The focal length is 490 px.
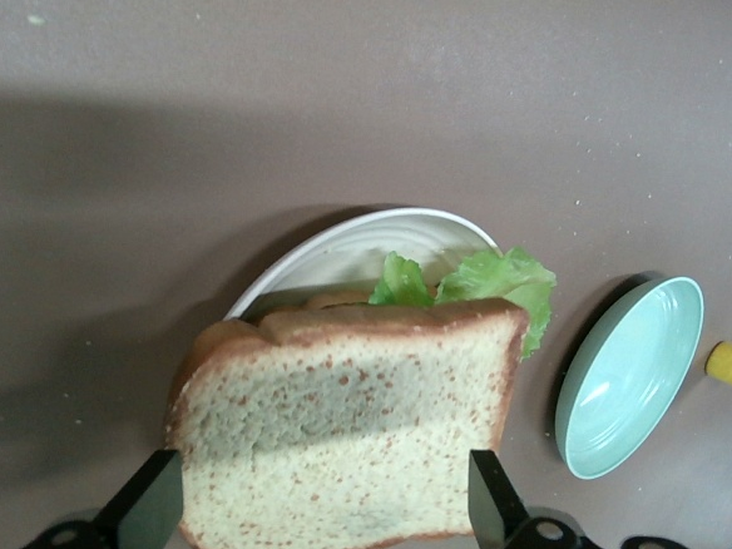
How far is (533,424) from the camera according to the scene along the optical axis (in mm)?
413

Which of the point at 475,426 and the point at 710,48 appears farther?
the point at 710,48

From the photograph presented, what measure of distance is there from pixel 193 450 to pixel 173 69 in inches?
5.24

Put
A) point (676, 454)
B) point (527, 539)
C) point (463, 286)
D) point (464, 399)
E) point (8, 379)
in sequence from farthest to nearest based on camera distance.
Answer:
point (676, 454) → point (463, 286) → point (464, 399) → point (8, 379) → point (527, 539)

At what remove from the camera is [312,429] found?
18.3 centimetres

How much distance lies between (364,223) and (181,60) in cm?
9.6

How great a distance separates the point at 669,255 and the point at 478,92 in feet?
1.009

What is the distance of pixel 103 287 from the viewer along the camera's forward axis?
180mm

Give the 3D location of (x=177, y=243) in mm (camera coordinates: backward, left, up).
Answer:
(-191, 75, 12)

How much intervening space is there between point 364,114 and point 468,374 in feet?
0.404

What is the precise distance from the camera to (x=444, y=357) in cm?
19.8

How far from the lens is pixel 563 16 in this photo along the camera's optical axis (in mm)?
269

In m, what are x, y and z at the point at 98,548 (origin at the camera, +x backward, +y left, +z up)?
(-0.099, 0.055, -0.057)

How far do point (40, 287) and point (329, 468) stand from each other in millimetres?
127

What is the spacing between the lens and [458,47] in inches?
9.28

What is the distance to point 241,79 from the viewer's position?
18.3cm

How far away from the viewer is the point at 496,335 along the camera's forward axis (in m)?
0.208

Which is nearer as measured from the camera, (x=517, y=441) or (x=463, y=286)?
(x=463, y=286)

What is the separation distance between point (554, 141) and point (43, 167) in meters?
0.269

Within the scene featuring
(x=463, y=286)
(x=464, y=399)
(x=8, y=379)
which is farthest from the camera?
(x=463, y=286)

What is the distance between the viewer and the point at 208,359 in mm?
156

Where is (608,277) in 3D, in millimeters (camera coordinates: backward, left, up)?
(-399, -198, -3)

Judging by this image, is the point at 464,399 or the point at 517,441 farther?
the point at 517,441
